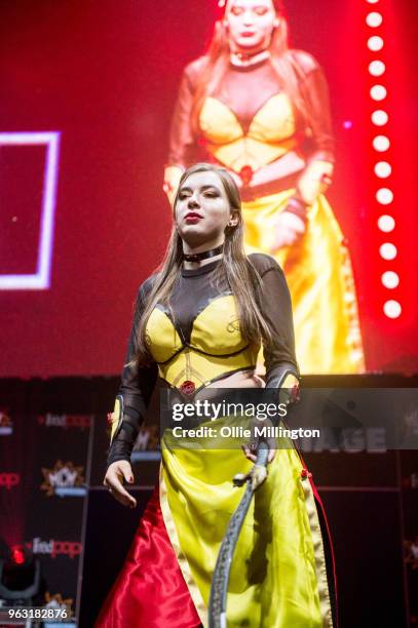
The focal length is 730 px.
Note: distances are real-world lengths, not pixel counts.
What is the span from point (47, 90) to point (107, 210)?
0.73 metres

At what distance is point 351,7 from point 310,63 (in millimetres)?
399

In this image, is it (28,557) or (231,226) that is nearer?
(231,226)

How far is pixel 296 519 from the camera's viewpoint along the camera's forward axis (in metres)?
1.64

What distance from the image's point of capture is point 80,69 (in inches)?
142

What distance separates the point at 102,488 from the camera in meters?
3.61

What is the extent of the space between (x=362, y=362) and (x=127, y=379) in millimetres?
1322

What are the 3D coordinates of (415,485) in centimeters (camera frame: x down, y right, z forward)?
(82, 98, 348)

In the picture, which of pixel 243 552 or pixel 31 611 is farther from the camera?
pixel 31 611

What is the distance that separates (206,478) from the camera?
5.67 ft

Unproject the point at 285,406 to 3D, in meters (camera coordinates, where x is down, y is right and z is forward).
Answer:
(0.22, 0.18, 1.72)

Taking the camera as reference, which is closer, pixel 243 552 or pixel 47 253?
pixel 243 552

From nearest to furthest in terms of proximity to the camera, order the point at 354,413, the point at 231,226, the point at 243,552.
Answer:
the point at 243,552
the point at 231,226
the point at 354,413

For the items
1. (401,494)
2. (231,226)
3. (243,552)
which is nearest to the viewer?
(243,552)

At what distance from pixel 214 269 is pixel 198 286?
0.22ft

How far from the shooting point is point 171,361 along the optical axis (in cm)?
187

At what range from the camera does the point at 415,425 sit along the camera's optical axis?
111 inches

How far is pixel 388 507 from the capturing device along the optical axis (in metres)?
3.46

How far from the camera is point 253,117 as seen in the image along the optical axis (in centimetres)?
332

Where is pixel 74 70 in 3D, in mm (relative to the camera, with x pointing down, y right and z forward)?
(-1205, -665, 3617)

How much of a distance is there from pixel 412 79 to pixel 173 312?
2104 mm

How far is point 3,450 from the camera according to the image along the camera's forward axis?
148 inches

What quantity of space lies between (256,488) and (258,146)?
2.07m
